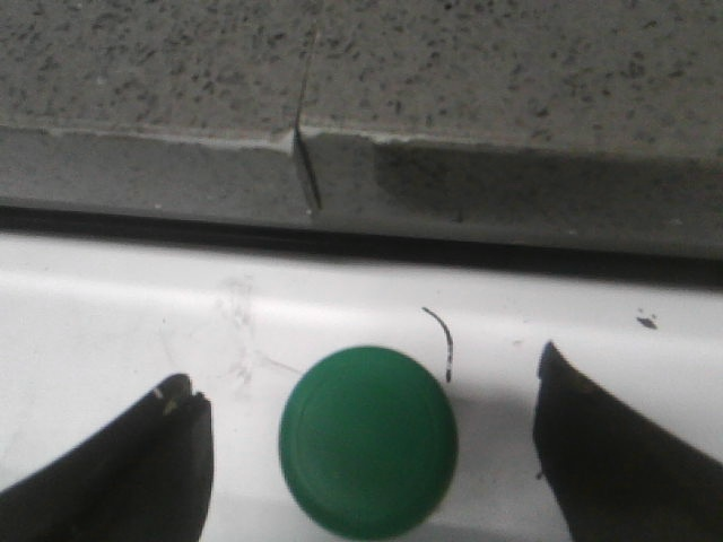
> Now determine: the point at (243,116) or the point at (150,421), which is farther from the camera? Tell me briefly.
The point at (243,116) is the more distant one.
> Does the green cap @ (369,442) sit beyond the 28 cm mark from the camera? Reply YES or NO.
NO.
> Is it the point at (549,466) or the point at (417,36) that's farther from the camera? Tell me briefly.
It would be the point at (417,36).
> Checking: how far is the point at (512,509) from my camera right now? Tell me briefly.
17.8 cm from the camera.
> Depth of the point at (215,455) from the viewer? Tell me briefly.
About 19.0 cm.
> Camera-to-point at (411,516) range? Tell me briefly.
Looks like 11.1 cm.
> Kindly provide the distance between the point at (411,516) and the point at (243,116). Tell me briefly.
It comes to 9.3 cm.
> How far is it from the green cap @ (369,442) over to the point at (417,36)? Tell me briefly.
Best guess: 9.4 cm.
